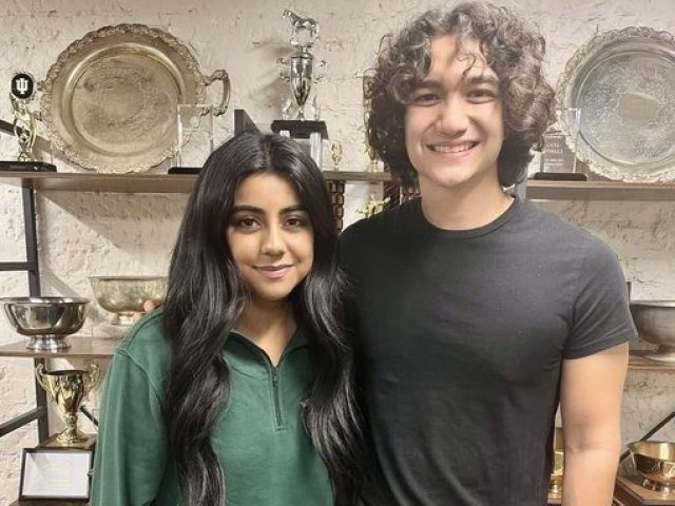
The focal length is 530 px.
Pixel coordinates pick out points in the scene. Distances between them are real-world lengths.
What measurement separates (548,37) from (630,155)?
442 millimetres

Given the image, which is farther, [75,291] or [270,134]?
[75,291]

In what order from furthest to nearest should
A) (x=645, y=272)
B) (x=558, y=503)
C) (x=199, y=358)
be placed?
(x=645, y=272), (x=558, y=503), (x=199, y=358)

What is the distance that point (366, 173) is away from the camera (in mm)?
1390

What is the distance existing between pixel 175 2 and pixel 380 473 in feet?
4.84

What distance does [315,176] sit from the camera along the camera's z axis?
0.85 m

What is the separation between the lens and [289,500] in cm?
83

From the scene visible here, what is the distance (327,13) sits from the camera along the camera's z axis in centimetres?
163

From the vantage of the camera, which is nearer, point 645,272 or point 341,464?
point 341,464

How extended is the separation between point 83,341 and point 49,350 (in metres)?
0.14

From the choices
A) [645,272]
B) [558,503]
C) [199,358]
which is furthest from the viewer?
[645,272]

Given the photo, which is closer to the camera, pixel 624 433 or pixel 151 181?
pixel 151 181

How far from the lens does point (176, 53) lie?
1.58 metres

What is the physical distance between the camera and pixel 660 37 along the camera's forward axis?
1.47m

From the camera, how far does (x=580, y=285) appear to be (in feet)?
2.68

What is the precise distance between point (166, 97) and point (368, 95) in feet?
2.35

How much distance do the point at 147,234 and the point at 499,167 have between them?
1.17 meters

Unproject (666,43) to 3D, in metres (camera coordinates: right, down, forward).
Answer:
(0.91, -0.58, 1.48)

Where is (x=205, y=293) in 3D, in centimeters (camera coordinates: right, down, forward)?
(-21, 6, 83)

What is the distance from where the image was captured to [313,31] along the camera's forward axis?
154cm

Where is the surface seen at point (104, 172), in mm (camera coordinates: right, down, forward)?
(-656, -228, 1504)

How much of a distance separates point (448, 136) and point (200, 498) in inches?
25.7

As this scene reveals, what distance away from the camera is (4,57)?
1663 millimetres
